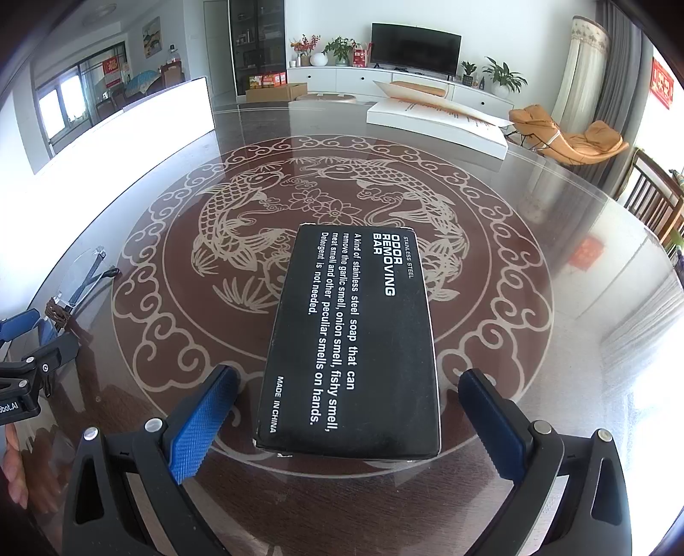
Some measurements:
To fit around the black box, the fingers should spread 5.8 centimetres.
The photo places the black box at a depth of 8.1 centimetres.
